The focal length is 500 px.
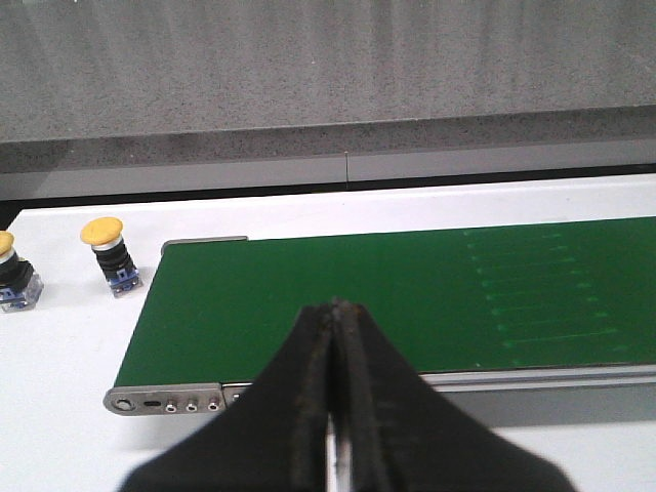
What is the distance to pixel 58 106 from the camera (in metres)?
0.645

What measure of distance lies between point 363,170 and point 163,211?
250mm

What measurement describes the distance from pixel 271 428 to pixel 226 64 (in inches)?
28.46

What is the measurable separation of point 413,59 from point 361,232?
0.280 metres

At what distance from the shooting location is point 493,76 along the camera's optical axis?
2.083ft

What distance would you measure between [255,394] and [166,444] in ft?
1.158

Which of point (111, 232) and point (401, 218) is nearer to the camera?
point (111, 232)

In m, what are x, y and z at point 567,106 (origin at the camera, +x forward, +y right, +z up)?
(0.560, 0.264, 0.129)

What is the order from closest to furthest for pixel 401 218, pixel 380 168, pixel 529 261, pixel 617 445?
pixel 617 445, pixel 529 261, pixel 401 218, pixel 380 168

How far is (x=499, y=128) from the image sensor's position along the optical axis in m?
0.572

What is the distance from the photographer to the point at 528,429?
0.373 metres

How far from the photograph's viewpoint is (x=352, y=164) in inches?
24.02

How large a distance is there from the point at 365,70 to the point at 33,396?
1.724 ft

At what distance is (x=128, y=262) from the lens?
1.638 ft

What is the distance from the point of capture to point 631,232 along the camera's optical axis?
1.409 ft

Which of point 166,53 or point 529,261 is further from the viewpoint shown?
point 166,53

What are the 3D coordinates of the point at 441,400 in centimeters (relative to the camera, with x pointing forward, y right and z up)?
(7.4, 1.7, -2.6)

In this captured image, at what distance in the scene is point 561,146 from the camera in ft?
1.931

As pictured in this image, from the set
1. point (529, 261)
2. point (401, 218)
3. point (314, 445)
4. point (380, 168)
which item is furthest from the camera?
point (380, 168)

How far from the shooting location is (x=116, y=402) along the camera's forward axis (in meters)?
0.343

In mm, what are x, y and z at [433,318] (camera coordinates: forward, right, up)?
(373, 77, -70)
